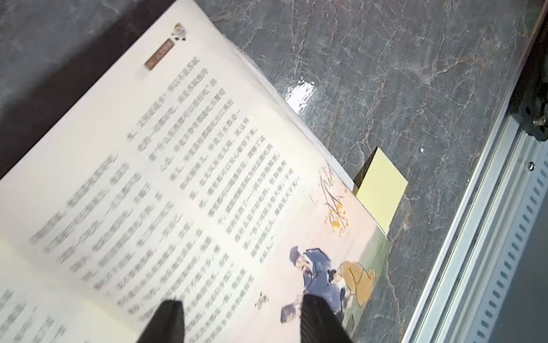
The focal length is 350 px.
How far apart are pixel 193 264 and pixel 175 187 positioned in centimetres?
4.6

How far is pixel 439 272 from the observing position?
388 millimetres

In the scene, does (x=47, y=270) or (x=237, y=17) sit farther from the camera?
(x=237, y=17)

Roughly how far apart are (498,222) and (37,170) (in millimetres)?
436

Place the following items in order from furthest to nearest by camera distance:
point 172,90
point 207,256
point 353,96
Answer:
point 353,96, point 207,256, point 172,90

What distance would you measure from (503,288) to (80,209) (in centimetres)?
45.0

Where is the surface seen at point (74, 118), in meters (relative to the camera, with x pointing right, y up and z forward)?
(-0.103, 0.025, 0.172)

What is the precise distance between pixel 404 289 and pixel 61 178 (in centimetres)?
31.5

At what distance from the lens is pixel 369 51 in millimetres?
296

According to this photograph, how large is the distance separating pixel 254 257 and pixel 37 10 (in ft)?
0.630

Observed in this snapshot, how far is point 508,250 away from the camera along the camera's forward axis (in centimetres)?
43.5

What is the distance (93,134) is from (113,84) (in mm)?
27

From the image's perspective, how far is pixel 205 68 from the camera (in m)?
0.209

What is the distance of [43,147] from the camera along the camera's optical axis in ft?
0.551

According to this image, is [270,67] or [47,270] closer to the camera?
[47,270]

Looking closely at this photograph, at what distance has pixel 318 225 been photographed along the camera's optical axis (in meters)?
0.279

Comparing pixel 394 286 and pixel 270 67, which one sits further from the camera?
pixel 394 286

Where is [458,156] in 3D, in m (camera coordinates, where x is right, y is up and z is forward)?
(0.182, 0.017, 0.373)

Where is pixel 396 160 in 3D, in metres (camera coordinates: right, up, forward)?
(0.109, 0.012, 0.333)

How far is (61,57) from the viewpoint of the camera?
7.35 inches

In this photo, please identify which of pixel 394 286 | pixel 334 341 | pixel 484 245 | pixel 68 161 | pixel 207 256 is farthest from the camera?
pixel 484 245

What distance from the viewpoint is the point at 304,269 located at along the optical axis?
274 millimetres

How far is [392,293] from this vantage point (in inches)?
14.16
